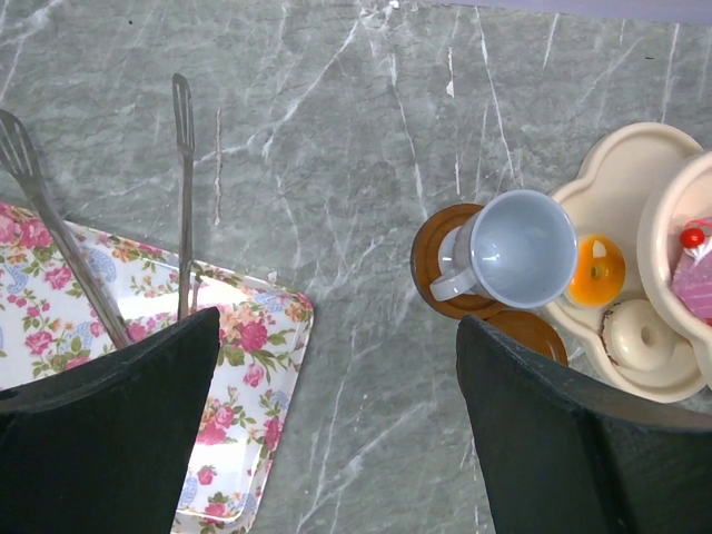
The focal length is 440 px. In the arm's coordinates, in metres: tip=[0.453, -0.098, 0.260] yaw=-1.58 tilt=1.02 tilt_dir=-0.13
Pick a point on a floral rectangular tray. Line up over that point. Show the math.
Floral rectangular tray: pixel (265, 317)
Going straight down, the gripper lands at: (296, 324)
Error right in the picture ≈ -0.026 m
Error up in the picture ≈ 0.006 m
Picture right, in the arm's axes = (cos(yaw), sin(yaw)) = (cos(-1.58), sin(-1.58)) = (-0.009, -1.000)
Picture up, in the arm's axes = (-sin(yaw), cos(yaw)) = (1.000, -0.009)
Move = error right · picture right + error up · picture up = -0.026 · (-0.009, -1.000) + 0.006 · (1.000, -0.009) = (0.006, 0.026) m
New position = tip + move = (0.453, -0.098) + (0.006, 0.026) = (0.459, -0.072) m
Distance to move = √(0.006² + 0.026²) = 0.027 m
Lined up to begin with (within 0.02 m)? 0.027 ≥ 0.02, so no
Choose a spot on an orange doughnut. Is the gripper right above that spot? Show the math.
Orange doughnut: pixel (599, 278)
Going straight down, the gripper lands at: (296, 324)
Error right in the picture ≈ 0.275 m
Error up in the picture ≈ 0.045 m
Picture right, in the arm's axes = (cos(yaw), sin(yaw)) = (cos(-1.58), sin(-1.58)) = (-0.009, -1.000)
Picture up, in the arm's axes = (-sin(yaw), cos(yaw)) = (1.000, -0.009)
Move = error right · picture right + error up · picture up = 0.275 · (-0.009, -1.000) + 0.045 · (1.000, -0.009) = (0.043, -0.275) m
New position = tip + move = (0.453, -0.098) + (0.043, -0.275) = (0.496, -0.373) m
Distance to move = √(0.043² + (-0.275)²) = 0.278 m
Lined up (within 0.02 m)? 0.278 ≥ 0.02, so no
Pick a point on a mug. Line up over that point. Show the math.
Mug: pixel (515, 250)
Going straight down, the gripper lands at: (296, 324)
Error right in the picture ≈ 0.182 m
Error up in the picture ≈ 0.065 m
Picture right, in the arm's axes = (cos(yaw), sin(yaw)) = (cos(-1.58), sin(-1.58)) = (-0.009, -1.000)
Picture up, in the arm's axes = (-sin(yaw), cos(yaw)) = (1.000, -0.009)
Move = error right · picture right + error up · picture up = 0.182 · (-0.009, -1.000) + 0.065 · (1.000, -0.009) = (0.063, -0.183) m
New position = tip + move = (0.453, -0.098) + (0.063, -0.183) = (0.516, -0.281) m
Distance to move = √(0.063² + (-0.183)²) = 0.194 m
Lined up to begin with (within 0.02 m)? 0.194 ≥ 0.02, so no
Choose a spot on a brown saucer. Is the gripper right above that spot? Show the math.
Brown saucer: pixel (525, 327)
Going straight down, the gripper lands at: (296, 324)
Error right in the picture ≈ 0.214 m
Error up in the picture ≈ -0.001 m
Picture right, in the arm's axes = (cos(yaw), sin(yaw)) = (cos(-1.58), sin(-1.58)) = (-0.009, -1.000)
Picture up, in the arm's axes = (-sin(yaw), cos(yaw)) = (1.000, -0.009)
Move = error right · picture right + error up · picture up = 0.214 · (-0.009, -1.000) + (-0.001) · (1.000, -0.009) = (-0.003, -0.214) m
New position = tip + move = (0.453, -0.098) + (-0.003, -0.214) = (0.450, -0.312) m
Distance to move = √((-0.003)² + (-0.214)²) = 0.214 m
Lined up (within 0.02 m)? 0.214 ≥ 0.02, so no
